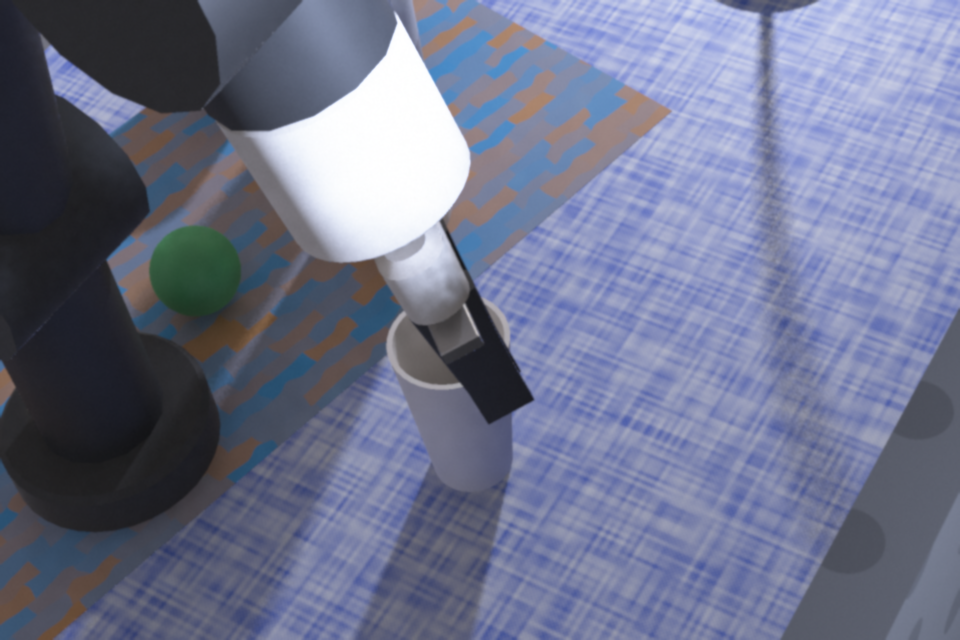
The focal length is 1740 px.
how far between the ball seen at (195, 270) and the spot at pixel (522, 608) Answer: 29 cm
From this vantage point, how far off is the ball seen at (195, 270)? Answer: 106 cm
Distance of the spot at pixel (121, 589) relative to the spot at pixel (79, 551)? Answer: 4 cm
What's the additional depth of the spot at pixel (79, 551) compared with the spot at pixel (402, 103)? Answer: 41 cm
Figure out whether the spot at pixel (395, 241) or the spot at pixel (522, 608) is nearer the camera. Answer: The spot at pixel (395, 241)
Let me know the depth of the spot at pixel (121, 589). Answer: 98 cm
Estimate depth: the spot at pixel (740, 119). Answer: 115 cm
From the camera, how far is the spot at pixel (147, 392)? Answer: 99 cm
